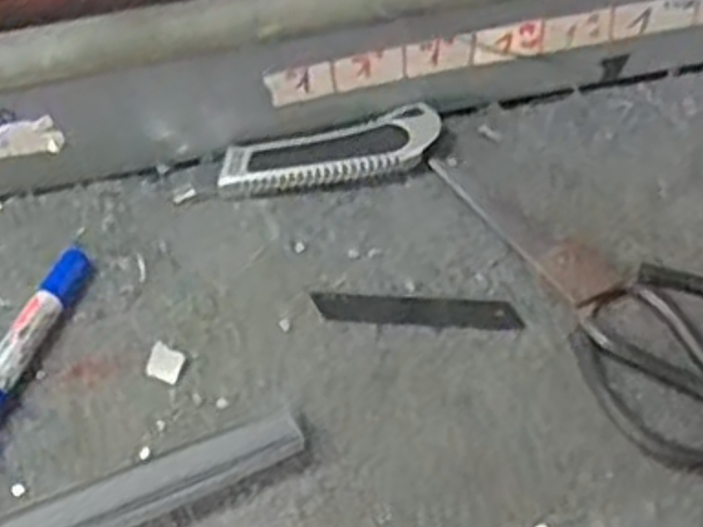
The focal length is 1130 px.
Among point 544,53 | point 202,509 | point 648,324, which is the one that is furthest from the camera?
point 544,53

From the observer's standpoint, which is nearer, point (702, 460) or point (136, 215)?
point (702, 460)

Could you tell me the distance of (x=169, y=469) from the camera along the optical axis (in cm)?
51.2

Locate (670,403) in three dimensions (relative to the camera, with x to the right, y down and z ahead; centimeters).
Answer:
(14.8, 6.7, 54.4)

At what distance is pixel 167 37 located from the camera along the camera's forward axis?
556mm

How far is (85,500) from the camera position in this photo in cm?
50.1

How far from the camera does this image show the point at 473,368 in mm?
555

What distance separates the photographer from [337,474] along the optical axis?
0.514 metres

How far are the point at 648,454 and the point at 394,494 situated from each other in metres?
0.120

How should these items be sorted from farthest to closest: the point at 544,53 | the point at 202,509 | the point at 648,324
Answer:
the point at 544,53 → the point at 648,324 → the point at 202,509

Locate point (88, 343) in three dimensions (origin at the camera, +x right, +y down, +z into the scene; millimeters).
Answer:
(-131, 39, 550)

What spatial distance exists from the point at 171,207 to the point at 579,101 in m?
0.235

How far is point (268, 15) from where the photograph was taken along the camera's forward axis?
57.0 cm

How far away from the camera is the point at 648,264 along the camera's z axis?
586 millimetres

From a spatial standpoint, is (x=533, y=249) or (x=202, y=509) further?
(x=533, y=249)

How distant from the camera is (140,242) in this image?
23.02 inches

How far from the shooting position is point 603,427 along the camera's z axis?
0.538m

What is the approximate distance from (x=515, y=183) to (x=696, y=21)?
0.130 metres

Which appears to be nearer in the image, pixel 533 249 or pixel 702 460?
pixel 702 460

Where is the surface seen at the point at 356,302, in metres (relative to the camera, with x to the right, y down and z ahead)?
(0.002, 0.020, 0.570)

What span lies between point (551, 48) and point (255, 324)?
21.8 cm

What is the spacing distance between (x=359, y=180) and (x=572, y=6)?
139mm

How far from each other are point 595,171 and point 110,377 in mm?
280
